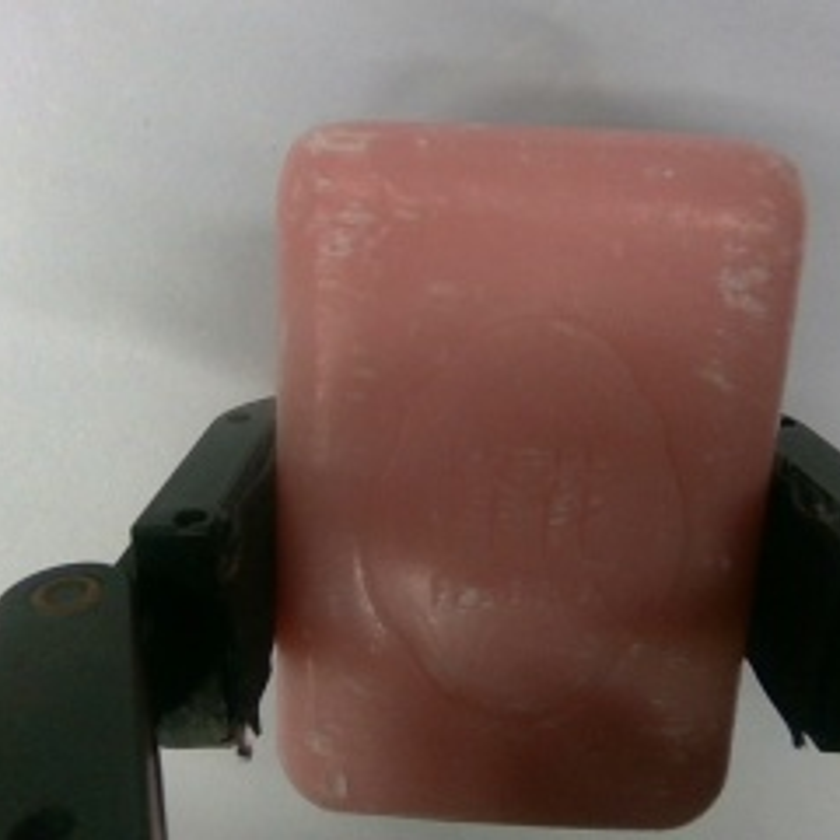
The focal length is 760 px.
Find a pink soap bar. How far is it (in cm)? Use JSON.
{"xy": [530, 474], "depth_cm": 7.3}
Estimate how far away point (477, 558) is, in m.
0.075
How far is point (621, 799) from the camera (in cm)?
7.3
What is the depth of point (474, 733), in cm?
7.6
